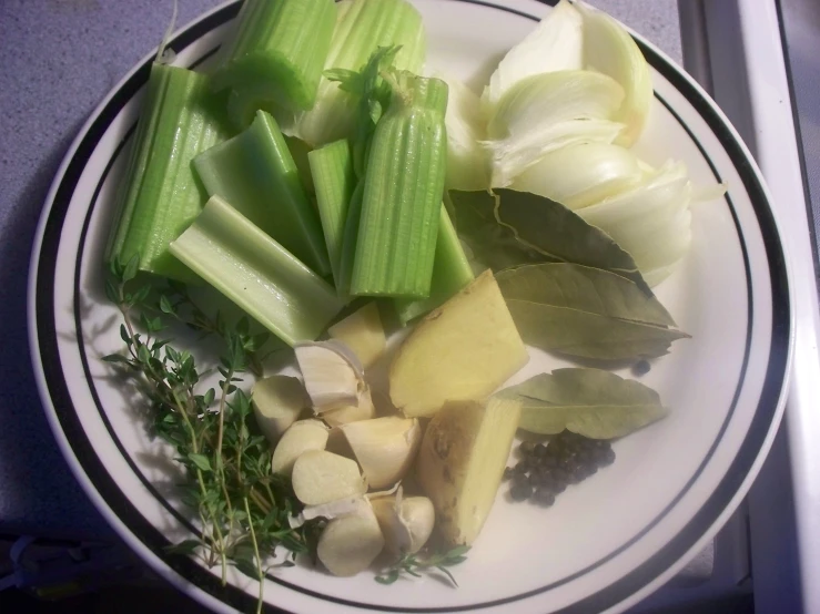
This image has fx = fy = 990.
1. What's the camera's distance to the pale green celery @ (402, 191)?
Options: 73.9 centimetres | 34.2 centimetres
34.2 centimetres
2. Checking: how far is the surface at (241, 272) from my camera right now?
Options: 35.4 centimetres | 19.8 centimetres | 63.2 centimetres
35.4 centimetres
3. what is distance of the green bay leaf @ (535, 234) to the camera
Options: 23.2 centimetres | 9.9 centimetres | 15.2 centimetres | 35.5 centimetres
35.5 centimetres
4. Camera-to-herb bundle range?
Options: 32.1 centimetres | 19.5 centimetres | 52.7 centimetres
32.1 centimetres
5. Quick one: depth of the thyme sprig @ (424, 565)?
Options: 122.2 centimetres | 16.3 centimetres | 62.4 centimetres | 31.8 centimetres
31.8 centimetres
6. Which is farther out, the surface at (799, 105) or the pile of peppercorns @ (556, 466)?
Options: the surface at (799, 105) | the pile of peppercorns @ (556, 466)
the surface at (799, 105)
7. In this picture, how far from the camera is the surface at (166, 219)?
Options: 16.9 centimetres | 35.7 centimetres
35.7 centimetres
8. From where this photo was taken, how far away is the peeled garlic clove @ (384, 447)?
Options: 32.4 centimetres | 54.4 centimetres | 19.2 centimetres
32.4 centimetres
